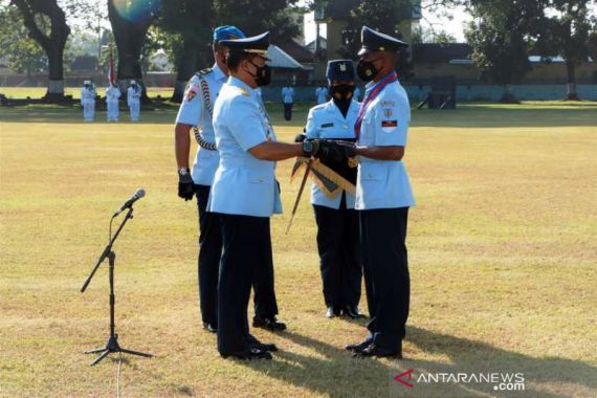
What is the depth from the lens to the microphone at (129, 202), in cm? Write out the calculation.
Edge pixels: (115, 216), (143, 188)
True size across the line of sight ≈ 25.2 cm
Size in pixels = √((143 - 115)² + (216 - 188)²) = 40 px
Focal length ≈ 980 px
Distance from the camera = focal length × true size / size in pixels = 980 × 25.2 / 40 = 617.4 cm
